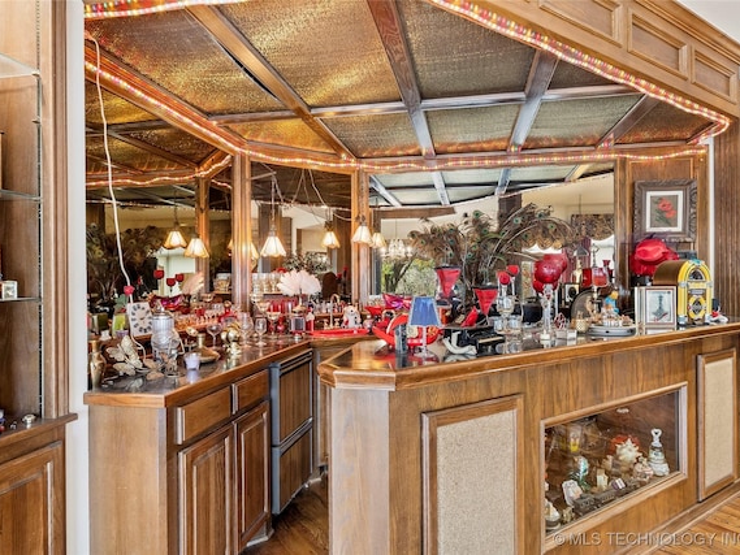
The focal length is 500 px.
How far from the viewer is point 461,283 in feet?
14.4

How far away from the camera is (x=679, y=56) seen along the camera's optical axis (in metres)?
2.63

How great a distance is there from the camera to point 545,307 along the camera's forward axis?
2293 mm

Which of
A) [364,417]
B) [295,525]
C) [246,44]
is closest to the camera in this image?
[364,417]

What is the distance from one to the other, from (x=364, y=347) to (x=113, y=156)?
60.2 inches

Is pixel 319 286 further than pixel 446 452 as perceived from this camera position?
Yes

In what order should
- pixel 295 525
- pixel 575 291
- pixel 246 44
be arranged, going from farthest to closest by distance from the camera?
pixel 575 291
pixel 295 525
pixel 246 44

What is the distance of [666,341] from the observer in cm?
233

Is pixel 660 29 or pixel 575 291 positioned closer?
pixel 660 29

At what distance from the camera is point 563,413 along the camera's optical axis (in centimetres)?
202

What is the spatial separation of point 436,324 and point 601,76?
1.60 metres

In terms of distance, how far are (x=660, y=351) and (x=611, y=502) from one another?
747 mm

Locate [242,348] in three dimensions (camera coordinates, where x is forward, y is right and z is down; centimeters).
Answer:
(264, -67, 38)

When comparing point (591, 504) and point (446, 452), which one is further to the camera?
point (591, 504)

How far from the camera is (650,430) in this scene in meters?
2.56

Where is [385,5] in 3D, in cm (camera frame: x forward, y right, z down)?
(191, 6, -104)

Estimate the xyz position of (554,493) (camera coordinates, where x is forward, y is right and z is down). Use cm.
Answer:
(214, 80, 93)

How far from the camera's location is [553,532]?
202 cm

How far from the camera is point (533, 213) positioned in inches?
170

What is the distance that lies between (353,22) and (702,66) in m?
2.11

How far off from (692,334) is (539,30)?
165cm

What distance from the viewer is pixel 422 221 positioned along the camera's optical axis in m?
4.48

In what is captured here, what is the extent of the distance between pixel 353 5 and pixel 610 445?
2333 millimetres
